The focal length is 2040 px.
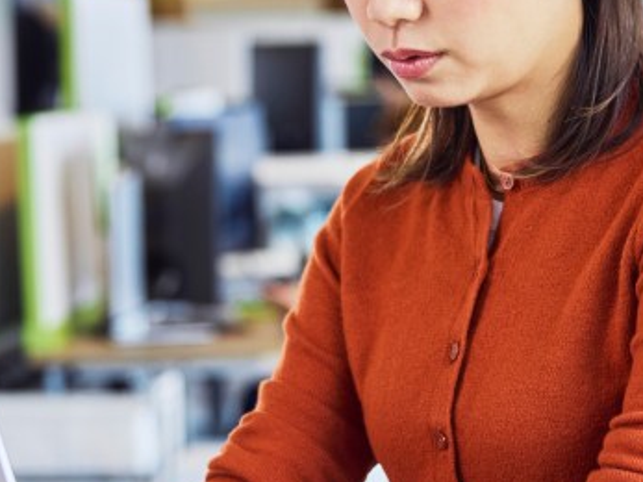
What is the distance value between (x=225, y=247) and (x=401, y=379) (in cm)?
330

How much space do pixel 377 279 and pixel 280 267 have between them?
12.3 ft

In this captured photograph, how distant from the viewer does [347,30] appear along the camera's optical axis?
1146 cm

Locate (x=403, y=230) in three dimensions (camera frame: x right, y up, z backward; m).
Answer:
(0.07, 0.01, -1.72)

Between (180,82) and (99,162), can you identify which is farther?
(180,82)

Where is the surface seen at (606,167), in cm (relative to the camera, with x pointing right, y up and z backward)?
(22, 6, -156)

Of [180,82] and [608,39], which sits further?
[180,82]

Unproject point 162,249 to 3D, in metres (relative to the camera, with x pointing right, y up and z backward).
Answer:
(-0.36, -0.02, -4.60)

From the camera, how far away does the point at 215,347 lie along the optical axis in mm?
4170

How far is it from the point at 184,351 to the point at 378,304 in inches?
96.9

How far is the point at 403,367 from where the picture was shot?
164 centimetres

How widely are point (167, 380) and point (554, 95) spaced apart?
2421mm

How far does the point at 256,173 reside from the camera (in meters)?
5.65

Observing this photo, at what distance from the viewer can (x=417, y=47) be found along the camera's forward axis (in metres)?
1.48

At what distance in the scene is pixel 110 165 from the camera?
15.4 feet

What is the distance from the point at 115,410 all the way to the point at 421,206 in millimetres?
1976

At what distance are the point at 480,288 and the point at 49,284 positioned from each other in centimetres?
265

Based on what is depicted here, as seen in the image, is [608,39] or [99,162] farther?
[99,162]

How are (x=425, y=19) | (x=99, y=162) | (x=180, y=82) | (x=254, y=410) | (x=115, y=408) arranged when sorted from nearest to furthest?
(x=425, y=19), (x=254, y=410), (x=115, y=408), (x=99, y=162), (x=180, y=82)

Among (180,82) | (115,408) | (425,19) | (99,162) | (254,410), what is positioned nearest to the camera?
(425,19)

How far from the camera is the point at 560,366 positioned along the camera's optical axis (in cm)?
154

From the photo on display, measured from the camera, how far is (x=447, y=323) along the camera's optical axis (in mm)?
1623

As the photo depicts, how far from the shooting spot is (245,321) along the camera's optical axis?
4.53 metres
